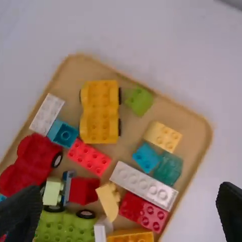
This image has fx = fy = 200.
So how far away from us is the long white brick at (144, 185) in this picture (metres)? 0.289 m
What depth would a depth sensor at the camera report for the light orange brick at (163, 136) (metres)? 0.292 m
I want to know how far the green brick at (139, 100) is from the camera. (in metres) 0.296 m
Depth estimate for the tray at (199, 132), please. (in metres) 0.305 m
